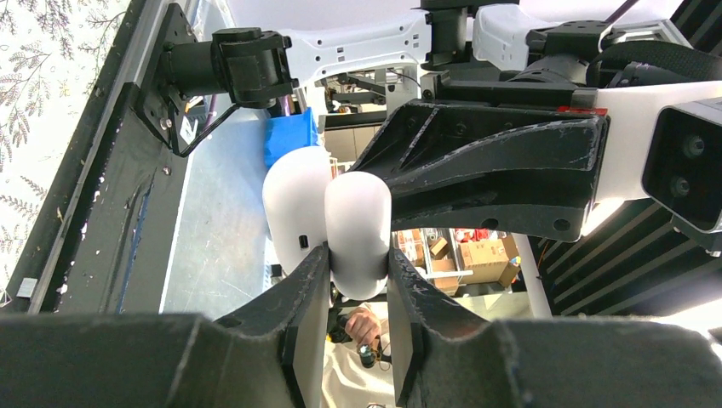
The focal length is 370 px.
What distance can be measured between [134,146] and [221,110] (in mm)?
257

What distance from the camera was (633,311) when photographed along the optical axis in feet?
9.464

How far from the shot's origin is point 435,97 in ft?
0.666

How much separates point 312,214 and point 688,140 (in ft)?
0.497

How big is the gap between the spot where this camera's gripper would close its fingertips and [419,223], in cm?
4.8

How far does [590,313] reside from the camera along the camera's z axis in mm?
3349

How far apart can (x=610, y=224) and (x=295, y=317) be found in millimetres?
3830

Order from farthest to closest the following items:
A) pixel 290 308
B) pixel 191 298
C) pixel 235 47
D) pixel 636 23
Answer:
pixel 636 23
pixel 191 298
pixel 235 47
pixel 290 308

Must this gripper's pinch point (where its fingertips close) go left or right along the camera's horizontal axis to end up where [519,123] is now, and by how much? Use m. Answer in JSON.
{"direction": "right", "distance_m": 0.075}

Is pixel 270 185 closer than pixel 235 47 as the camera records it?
Yes

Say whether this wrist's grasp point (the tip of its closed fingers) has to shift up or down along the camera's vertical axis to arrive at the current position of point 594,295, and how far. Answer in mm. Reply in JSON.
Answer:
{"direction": "down", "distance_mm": 780}

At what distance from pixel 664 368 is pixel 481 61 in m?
0.537

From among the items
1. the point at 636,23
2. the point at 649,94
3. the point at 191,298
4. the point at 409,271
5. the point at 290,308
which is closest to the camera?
the point at 290,308

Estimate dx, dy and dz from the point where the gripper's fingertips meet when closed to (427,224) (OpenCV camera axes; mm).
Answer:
(35, -10, 36)

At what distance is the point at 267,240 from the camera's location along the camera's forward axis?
2.668ft

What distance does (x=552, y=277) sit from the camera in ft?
12.750

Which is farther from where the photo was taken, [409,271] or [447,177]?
[447,177]

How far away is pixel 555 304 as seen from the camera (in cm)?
379.9

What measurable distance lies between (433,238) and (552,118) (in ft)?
13.784

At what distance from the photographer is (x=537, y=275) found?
13.319ft

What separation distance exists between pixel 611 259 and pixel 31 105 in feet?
12.473

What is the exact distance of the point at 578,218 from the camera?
0.172m

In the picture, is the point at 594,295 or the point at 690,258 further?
the point at 594,295

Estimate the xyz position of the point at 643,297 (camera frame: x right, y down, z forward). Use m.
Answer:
(2.178, 0.694, 2.809)

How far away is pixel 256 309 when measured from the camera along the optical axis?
0.082 meters

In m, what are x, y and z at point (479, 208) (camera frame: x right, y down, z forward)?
(0.058, 0.000, 0.180)

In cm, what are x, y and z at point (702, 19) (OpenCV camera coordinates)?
(230.4, -127.5, 246.7)
